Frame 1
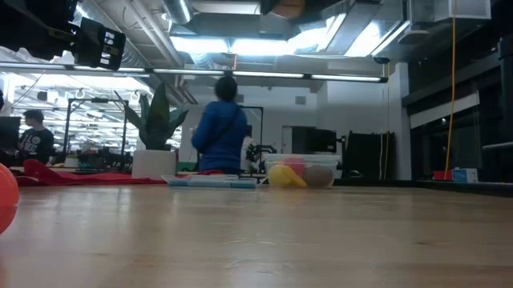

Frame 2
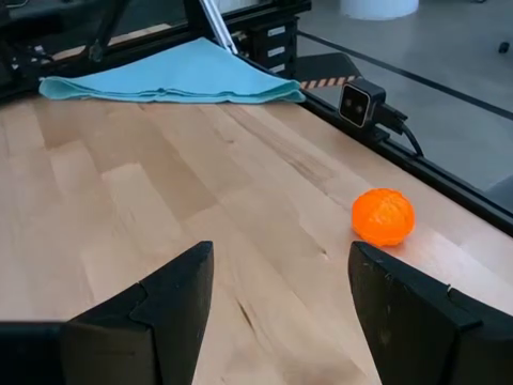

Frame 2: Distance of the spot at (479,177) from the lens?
59.2 in
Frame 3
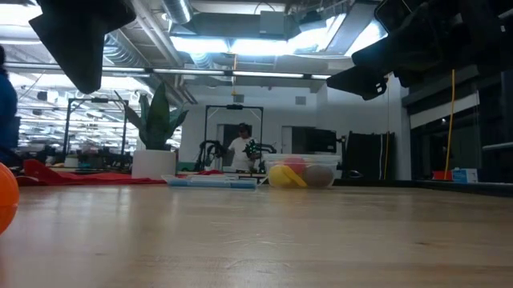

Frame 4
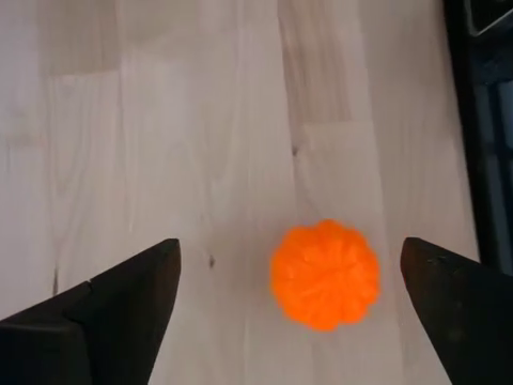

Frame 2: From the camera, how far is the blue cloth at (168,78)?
22.2 in
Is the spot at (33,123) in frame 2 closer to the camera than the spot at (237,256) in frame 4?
no
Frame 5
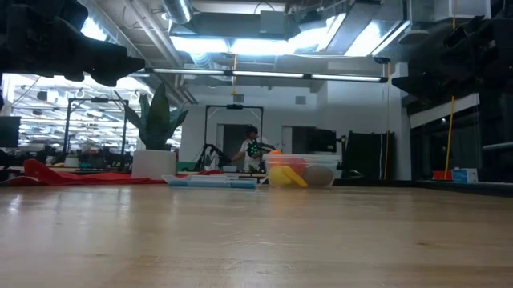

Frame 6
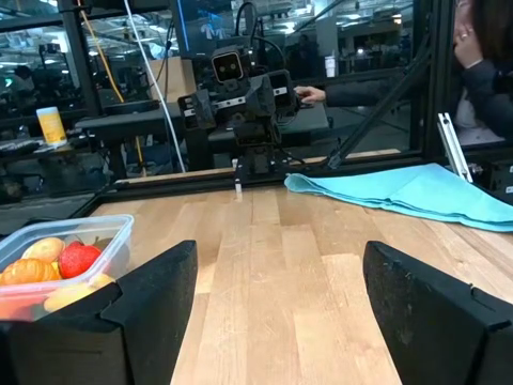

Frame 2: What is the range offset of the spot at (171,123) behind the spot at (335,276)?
7.7 in
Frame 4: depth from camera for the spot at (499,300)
2.6 in
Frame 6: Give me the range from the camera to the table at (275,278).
16.6 in
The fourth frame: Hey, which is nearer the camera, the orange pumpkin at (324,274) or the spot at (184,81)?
the orange pumpkin at (324,274)
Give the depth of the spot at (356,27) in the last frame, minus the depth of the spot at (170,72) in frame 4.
117.9 in
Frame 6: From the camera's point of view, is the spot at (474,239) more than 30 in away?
no
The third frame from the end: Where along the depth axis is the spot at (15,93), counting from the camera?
7.7 in
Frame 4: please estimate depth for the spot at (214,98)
7.7 in
